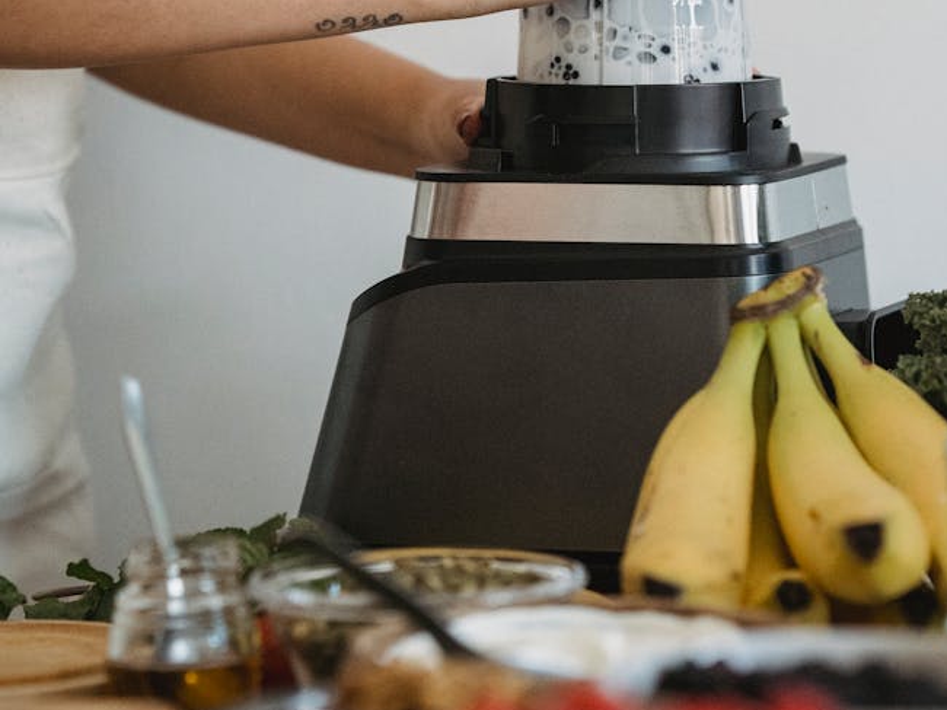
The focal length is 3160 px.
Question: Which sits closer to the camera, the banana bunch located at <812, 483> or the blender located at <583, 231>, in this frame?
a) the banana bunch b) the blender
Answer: a

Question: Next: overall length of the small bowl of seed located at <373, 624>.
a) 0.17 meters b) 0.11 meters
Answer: b

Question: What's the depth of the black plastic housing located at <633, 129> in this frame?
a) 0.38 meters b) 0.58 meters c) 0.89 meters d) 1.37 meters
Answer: d

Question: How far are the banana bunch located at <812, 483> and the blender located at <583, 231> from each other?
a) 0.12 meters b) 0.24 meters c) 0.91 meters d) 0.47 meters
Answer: b

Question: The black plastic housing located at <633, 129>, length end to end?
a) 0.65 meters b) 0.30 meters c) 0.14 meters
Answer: c

